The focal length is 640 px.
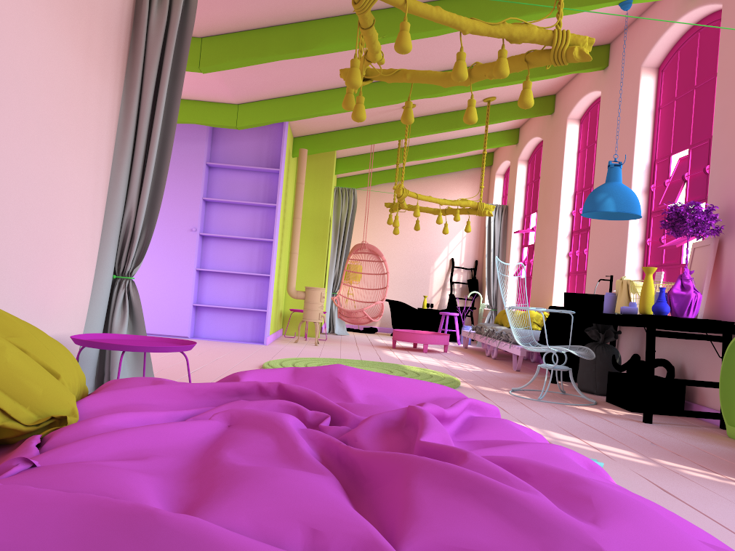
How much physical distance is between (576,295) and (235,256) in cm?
455

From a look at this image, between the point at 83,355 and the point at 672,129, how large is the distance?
19.5 feet

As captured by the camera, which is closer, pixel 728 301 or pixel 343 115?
pixel 728 301

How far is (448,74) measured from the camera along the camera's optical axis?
466 cm

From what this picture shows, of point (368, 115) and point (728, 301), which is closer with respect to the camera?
point (728, 301)

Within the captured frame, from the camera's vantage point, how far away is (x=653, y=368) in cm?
486

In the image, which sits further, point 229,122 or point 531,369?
point 531,369

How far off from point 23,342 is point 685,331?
5.17 meters

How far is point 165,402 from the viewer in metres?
1.96

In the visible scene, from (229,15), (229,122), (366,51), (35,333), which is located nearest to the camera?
(35,333)

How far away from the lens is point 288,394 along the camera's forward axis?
2.05 m

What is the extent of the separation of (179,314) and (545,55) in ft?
19.7

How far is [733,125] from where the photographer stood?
5214 millimetres

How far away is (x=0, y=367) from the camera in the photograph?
1.62 metres

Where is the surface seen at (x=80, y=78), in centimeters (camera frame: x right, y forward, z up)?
(-150, 337, 103)

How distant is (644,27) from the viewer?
705cm

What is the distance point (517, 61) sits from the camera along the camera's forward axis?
164 inches

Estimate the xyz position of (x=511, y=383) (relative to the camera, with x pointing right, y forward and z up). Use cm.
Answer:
(148, 664, -111)

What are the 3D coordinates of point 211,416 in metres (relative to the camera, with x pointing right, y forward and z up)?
(-0.41, 1.70, -0.37)

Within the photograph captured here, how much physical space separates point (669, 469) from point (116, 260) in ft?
11.1

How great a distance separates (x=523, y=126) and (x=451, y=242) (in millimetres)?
3265

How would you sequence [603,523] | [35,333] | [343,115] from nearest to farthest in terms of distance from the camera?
[603,523] < [35,333] < [343,115]

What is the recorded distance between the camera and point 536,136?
1085 cm
